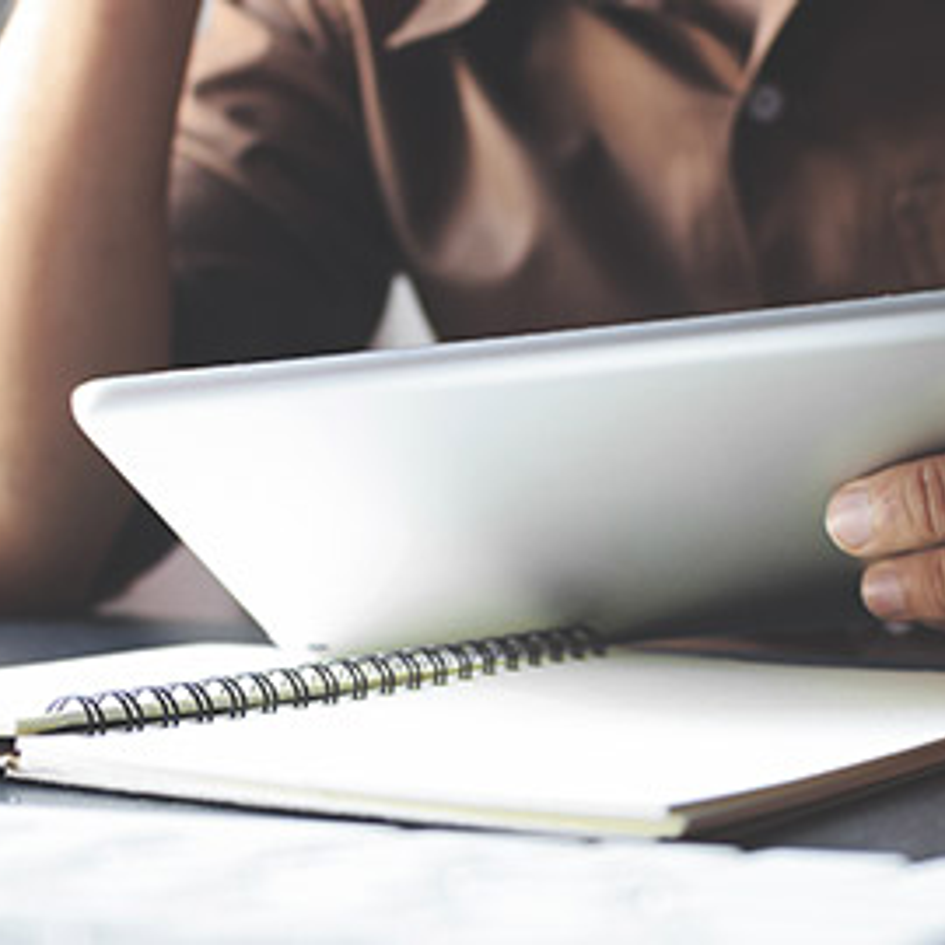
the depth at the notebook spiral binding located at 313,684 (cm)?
Maybe 61.0 cm.
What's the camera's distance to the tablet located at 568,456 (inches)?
Close to 24.5 in.
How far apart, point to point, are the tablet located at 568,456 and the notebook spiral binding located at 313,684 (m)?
0.078 m or so.
